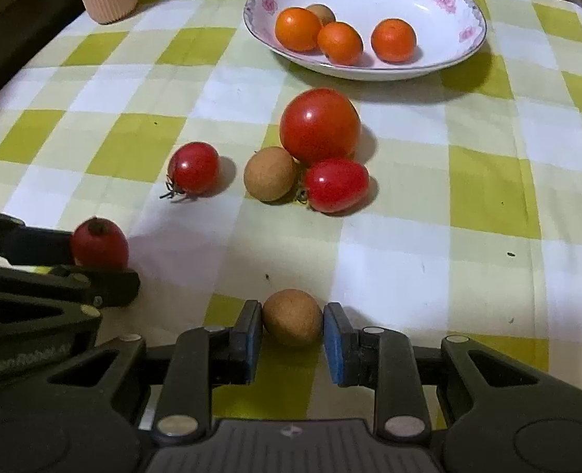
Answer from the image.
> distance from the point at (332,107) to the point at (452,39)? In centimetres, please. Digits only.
15
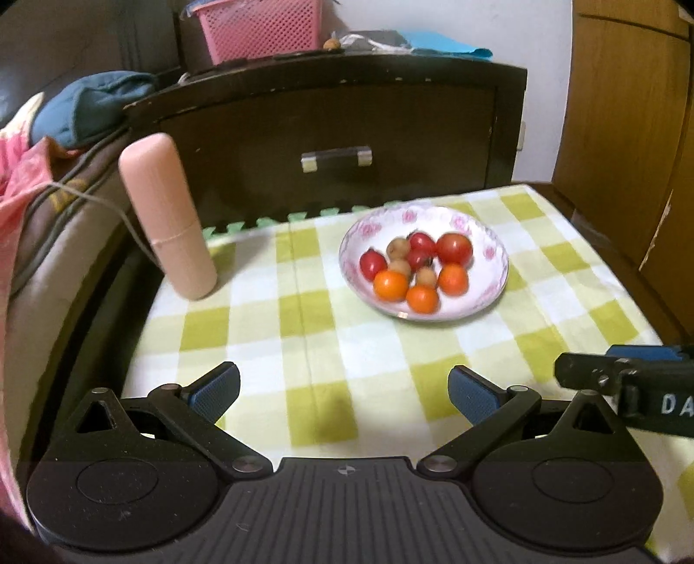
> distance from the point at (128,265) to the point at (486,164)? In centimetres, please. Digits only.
53
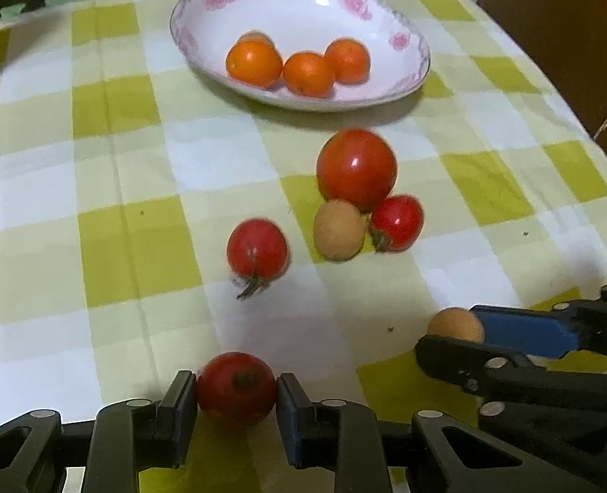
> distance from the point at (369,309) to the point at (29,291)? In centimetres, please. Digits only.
17
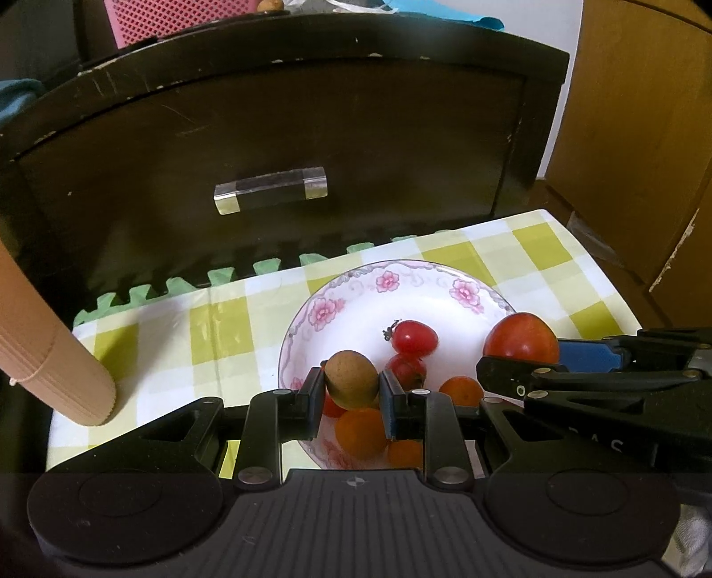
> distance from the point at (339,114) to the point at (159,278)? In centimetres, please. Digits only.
23
